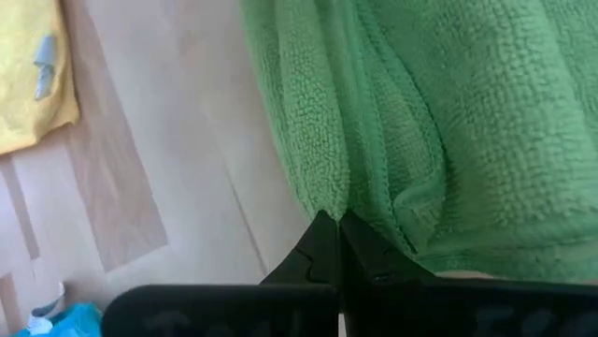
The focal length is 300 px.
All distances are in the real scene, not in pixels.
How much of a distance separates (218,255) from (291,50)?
0.09 metres

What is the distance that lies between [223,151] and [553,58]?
0.394 ft

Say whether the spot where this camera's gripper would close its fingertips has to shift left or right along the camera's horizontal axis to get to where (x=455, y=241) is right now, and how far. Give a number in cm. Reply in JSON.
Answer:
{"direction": "right", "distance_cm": 4.3}

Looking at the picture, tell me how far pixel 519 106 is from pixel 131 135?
0.16 meters

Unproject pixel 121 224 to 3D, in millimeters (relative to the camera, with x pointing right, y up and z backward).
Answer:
(-91, -28, -155)

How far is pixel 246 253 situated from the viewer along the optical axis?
5.19 inches

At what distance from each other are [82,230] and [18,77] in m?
0.10

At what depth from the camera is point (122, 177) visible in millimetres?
156

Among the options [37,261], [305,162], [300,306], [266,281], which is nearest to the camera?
[300,306]

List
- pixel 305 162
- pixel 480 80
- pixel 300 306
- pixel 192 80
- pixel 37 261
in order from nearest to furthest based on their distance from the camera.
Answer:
pixel 300 306 → pixel 480 80 → pixel 305 162 → pixel 192 80 → pixel 37 261

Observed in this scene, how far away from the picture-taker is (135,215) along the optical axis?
15.2 cm

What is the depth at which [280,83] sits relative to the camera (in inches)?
4.97

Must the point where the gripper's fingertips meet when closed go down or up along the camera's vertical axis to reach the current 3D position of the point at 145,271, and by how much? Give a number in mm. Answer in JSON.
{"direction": "down", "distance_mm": 32}

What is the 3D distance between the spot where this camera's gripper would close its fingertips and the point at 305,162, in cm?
2.3

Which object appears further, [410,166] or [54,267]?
[54,267]

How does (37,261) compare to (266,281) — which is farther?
(37,261)

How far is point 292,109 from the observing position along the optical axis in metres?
0.12

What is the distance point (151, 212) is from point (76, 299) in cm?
7.1

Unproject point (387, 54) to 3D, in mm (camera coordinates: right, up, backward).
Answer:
(34, 44, -117)

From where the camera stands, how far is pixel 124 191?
0.508ft

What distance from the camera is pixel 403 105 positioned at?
0.368 feet

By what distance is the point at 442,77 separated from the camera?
0.334 ft

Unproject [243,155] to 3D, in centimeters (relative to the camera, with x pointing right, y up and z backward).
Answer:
(-2.4, 0.6, -13.4)

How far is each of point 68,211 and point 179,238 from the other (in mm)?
77

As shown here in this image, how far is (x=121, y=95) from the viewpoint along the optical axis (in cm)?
15.7

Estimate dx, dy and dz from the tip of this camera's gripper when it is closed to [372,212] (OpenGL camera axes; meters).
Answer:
(0.016, 0.003, -0.002)
